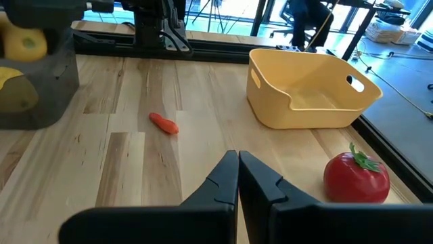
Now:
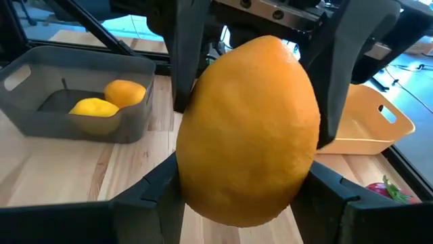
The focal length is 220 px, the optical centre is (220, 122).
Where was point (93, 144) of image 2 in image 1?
[8, 130]
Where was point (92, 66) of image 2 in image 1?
hidden
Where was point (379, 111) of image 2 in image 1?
[348, 82]
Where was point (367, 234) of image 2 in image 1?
on the gripper
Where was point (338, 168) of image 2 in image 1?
[305, 143]
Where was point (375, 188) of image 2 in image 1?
[342, 158]
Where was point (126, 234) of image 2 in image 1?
on the gripper
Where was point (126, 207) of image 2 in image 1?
on the gripper
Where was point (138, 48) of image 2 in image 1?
[86, 28]
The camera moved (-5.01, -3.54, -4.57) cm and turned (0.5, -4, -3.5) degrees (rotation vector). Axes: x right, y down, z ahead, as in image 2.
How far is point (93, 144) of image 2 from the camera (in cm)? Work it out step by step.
Same point in image 1: (8, 130)
Lens distortion: small
Without the rotation = (8, 130) rotated by (-0.5, 4, 3.5) degrees = (36, 120)
Disparity in x = 36 - 93 = -57 px
Pixels from centre = 36 - 220 = -184 px
Depth = (focal length * move right - pixels from centre * move ahead) / disparity = (220 * (-5.01) - (-184) * (-4.57)) / (-57) = (-1102.2 - 840.88) / (-57) = -1943.08 / (-57) = 34.1 cm
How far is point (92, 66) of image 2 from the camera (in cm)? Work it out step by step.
Same point in image 1: hidden, so can't triangulate
Depth ~ 39.2 cm
